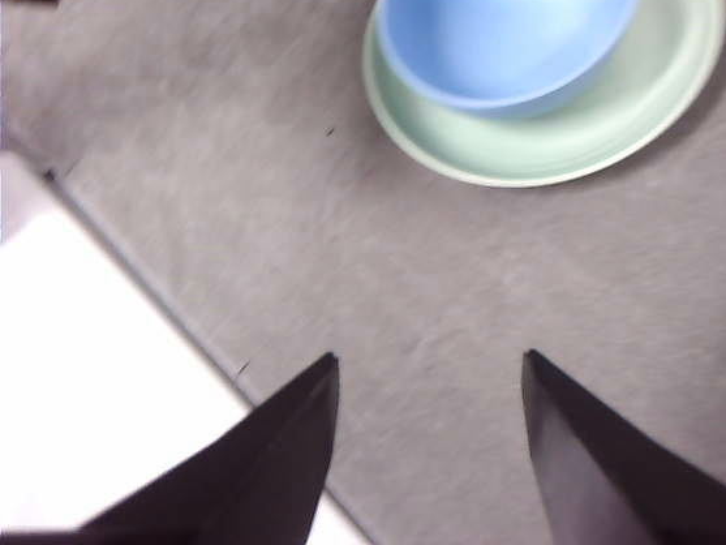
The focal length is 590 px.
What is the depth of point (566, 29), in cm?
34.5
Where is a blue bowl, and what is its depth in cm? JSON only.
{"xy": [502, 13], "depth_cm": 36.1}
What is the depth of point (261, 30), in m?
0.426
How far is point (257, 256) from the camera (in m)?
0.367
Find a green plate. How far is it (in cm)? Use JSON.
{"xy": [661, 63], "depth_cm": 31.6}
